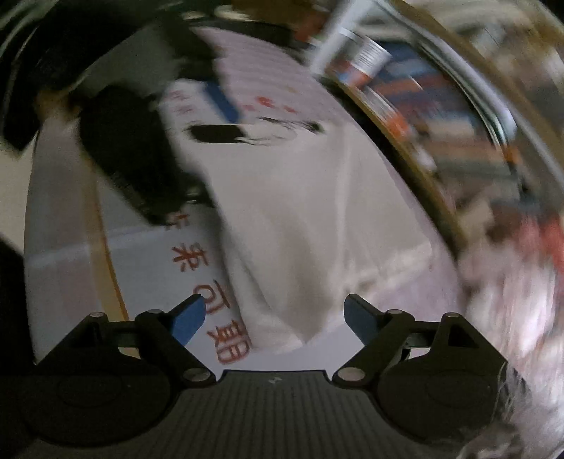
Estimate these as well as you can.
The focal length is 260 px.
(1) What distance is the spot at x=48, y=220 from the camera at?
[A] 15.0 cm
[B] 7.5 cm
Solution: [A]
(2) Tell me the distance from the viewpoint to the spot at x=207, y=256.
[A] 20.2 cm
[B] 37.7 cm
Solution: [A]
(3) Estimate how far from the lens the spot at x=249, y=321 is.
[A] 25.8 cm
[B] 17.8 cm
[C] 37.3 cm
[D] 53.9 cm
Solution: [B]
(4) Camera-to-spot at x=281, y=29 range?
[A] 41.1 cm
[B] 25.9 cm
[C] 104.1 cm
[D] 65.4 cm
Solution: [D]
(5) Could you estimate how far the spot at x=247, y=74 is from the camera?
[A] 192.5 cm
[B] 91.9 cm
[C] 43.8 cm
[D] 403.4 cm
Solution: [C]
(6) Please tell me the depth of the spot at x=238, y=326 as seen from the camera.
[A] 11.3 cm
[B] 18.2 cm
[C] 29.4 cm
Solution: [B]
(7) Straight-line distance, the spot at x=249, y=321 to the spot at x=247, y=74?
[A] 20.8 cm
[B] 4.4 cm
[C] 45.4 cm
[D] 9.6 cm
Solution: [C]
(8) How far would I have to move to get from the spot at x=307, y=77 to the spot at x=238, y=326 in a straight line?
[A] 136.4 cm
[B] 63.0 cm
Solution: [B]
